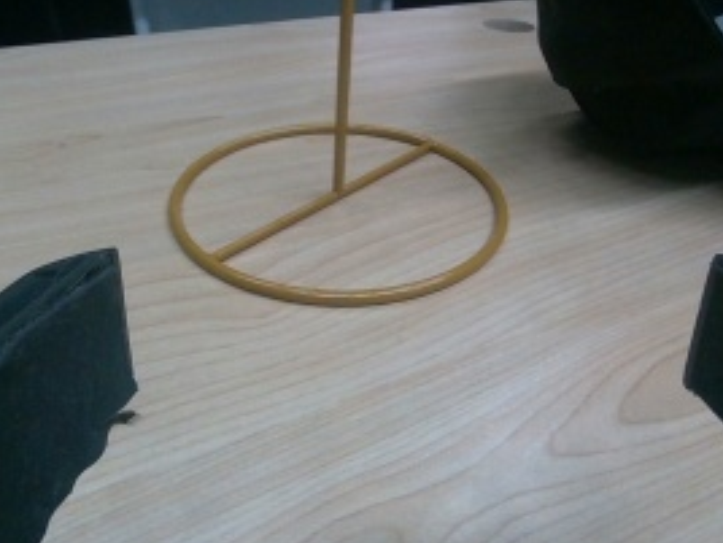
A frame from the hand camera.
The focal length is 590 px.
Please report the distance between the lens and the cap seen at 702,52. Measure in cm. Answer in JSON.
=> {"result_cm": 24.6}
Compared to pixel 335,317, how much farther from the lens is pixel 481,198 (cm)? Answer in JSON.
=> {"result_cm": 7.4}
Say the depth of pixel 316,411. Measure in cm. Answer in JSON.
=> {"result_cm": 18.3}
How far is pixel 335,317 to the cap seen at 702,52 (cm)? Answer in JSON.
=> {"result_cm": 19.1}
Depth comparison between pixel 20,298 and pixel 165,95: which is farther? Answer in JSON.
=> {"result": "pixel 165,95"}
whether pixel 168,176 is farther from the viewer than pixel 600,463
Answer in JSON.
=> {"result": true}
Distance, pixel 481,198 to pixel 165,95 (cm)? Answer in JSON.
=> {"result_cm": 22.8}
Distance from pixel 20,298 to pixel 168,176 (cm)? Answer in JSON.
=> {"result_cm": 23.9}
